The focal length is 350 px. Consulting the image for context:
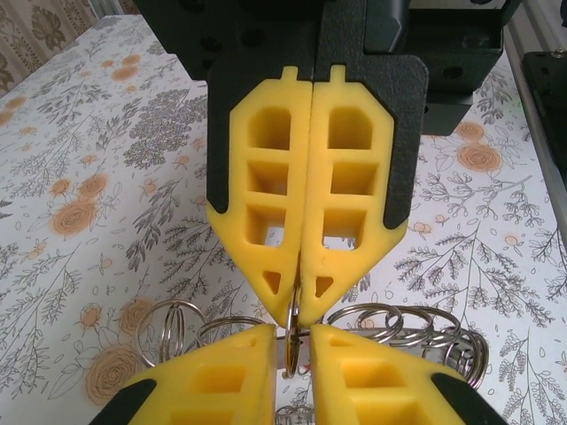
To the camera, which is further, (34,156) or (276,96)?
(34,156)

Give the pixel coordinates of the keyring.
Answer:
(416, 328)

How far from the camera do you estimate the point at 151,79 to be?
500 millimetres

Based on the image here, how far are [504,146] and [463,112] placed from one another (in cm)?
26.7

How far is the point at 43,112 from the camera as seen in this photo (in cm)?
47.5

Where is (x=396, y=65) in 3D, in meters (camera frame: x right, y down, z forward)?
(0.024, -0.033, 0.076)

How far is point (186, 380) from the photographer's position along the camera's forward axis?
0.218 feet

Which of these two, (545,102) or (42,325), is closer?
(42,325)

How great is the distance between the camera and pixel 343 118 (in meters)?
0.084

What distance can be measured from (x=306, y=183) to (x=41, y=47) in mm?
744

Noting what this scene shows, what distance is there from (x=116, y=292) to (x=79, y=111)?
12.25 inches

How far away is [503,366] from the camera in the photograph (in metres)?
0.216

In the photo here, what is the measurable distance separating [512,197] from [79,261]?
0.385m

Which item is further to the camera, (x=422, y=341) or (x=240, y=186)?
(x=422, y=341)

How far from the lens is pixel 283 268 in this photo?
8.7cm

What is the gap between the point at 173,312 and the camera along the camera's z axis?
0.865 feet

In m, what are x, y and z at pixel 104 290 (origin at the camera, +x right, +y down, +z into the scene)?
(-0.150, 0.064, 0.283)

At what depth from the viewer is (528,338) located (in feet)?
0.737
